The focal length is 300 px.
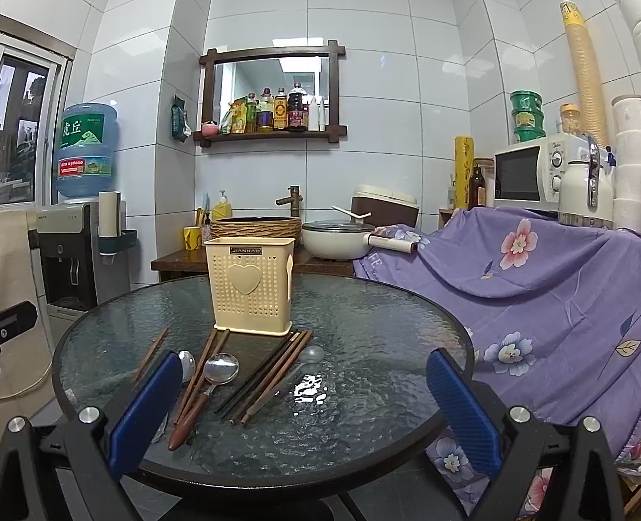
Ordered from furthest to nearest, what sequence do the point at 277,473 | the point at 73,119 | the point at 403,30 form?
1. the point at 403,30
2. the point at 73,119
3. the point at 277,473

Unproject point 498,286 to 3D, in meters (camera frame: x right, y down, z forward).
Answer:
(0.506, 0.071, 0.745)

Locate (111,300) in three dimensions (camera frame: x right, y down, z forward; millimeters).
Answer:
(-510, 98, 603)

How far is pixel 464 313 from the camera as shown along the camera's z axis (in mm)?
787

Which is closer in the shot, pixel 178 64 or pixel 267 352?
pixel 267 352

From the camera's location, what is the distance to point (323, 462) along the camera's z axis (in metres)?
0.229

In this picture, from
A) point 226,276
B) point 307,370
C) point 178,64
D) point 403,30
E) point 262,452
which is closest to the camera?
point 262,452

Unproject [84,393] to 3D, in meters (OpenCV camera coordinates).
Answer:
(-0.298, 0.170, 0.267)

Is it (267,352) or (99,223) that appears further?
(99,223)

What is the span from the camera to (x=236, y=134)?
1.343 m

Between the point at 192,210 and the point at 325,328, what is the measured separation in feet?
4.005

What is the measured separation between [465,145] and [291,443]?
4.670ft

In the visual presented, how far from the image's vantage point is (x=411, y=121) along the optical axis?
4.625ft

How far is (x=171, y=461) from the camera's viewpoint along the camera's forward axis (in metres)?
0.205

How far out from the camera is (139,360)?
0.373 metres

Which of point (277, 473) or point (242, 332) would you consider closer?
point (277, 473)

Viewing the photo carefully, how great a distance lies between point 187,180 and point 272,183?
1.444ft

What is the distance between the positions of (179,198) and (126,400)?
1429 mm

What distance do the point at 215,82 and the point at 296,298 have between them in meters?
1.372

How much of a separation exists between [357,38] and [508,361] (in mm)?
1640

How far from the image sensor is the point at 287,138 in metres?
1.437

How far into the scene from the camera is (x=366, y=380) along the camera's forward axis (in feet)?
1.213

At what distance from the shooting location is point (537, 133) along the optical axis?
86.5cm
